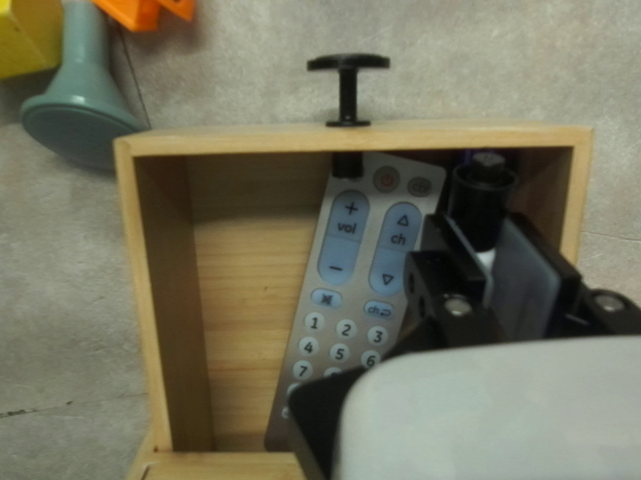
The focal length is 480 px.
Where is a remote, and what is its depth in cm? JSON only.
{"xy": [350, 309], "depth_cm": 22.0}
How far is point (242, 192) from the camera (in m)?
0.227
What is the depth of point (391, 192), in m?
0.205
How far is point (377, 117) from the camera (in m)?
0.227
